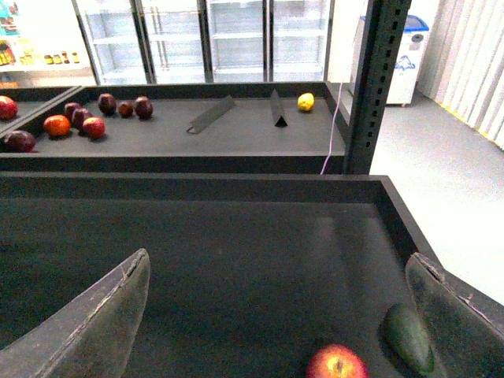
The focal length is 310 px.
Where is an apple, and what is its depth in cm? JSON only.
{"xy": [337, 364], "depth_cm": 40.9}
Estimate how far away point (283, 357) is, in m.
0.460
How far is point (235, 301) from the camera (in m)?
0.552
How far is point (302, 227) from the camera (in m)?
0.716
